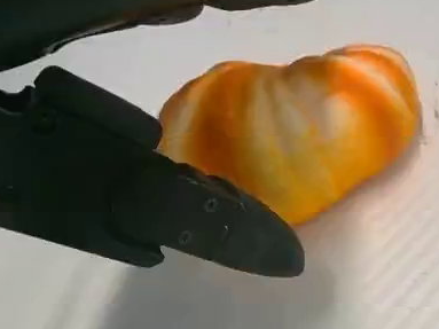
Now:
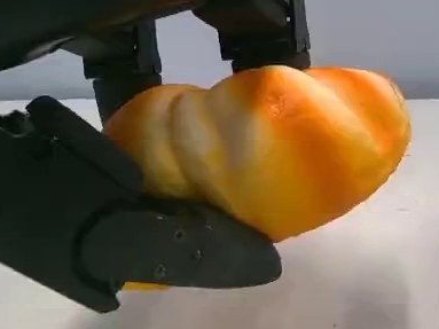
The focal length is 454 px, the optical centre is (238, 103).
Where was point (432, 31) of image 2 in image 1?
out of view
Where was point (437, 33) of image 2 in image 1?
out of view
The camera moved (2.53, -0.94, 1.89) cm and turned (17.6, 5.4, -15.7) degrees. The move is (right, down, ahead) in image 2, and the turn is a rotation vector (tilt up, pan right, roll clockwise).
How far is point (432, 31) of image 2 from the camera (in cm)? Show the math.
Match in image 1: out of view, so can't triangulate
Estimated depth ≈ 40.2 cm
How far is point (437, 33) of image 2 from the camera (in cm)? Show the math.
Match in image 1: out of view, so can't triangulate
Estimated depth ≈ 40.2 cm
